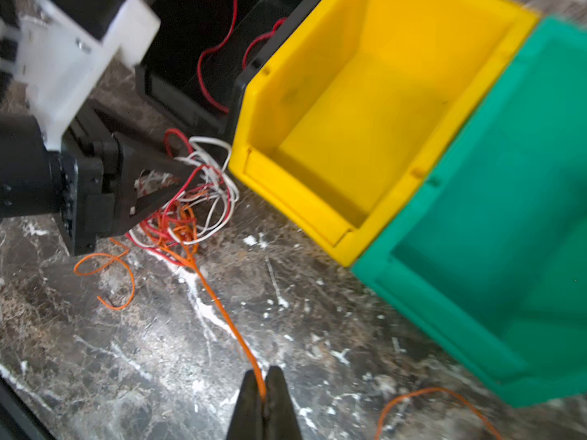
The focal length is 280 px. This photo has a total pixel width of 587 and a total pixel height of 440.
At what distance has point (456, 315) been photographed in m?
0.18

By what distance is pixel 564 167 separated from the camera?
238 mm

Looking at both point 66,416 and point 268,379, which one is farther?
point 66,416

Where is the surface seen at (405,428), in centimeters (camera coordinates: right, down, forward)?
(7.7, 13.8, 20.2)

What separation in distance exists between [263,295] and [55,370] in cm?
19.6

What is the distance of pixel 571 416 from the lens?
0.665 ft

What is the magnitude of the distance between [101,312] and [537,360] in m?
0.32

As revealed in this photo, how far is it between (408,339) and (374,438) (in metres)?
0.07

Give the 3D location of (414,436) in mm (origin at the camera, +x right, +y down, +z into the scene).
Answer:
(83, 142, 201)

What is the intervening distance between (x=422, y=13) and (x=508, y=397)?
0.25 metres

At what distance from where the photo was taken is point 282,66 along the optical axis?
186mm

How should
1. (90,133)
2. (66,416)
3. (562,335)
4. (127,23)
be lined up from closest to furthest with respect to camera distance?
(127,23) → (90,133) → (562,335) → (66,416)

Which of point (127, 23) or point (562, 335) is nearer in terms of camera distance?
point (127, 23)

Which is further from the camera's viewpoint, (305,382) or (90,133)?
(305,382)

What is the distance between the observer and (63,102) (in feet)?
0.43

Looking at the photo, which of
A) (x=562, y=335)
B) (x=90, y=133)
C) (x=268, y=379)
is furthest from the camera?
(x=562, y=335)

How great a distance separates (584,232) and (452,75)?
0.469 ft

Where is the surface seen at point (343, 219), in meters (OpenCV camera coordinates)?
(0.033, 0.000, 0.193)

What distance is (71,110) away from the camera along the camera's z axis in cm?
13.5

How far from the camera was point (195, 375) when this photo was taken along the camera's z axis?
0.21 metres

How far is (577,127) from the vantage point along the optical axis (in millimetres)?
211

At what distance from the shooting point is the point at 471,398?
0.21 metres

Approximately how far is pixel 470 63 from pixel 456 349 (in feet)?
0.62
